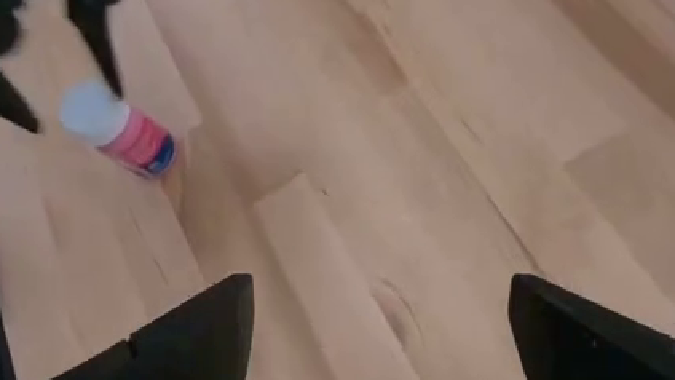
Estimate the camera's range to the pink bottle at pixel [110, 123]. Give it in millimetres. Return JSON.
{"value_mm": 313}

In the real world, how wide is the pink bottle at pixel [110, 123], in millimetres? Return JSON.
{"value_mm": 33}

